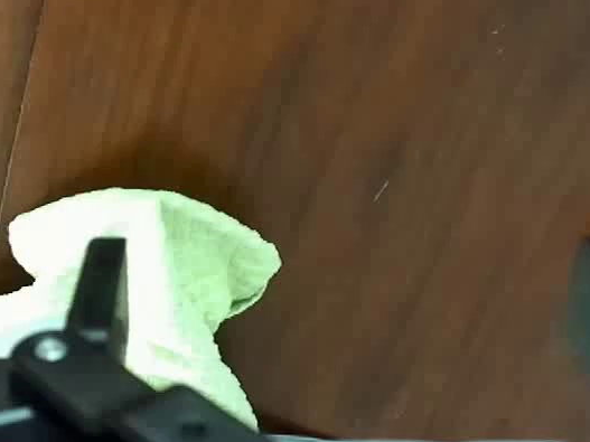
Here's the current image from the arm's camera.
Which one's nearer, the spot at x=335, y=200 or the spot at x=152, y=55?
Of the spot at x=335, y=200 and the spot at x=152, y=55, the one in front from the camera's view is the spot at x=152, y=55.
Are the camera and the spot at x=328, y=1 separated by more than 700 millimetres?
no
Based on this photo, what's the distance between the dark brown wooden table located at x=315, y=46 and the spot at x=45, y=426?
The 3D distance between the dark brown wooden table located at x=315, y=46 and the spot at x=45, y=426 comes to 363 millimetres.
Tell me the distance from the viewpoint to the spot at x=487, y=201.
Along the camera's viewing axis, the spot at x=487, y=201 is 524 millimetres out.
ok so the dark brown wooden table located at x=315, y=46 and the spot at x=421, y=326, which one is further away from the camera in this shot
Seen from the camera, of the dark brown wooden table located at x=315, y=46 and the spot at x=421, y=326 the further one is the spot at x=421, y=326.
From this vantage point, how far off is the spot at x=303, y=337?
Relative to the camera, the spot at x=303, y=337 sits at a depth of 533 millimetres.
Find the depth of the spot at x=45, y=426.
The spot at x=45, y=426 is at a depth of 110 millimetres.
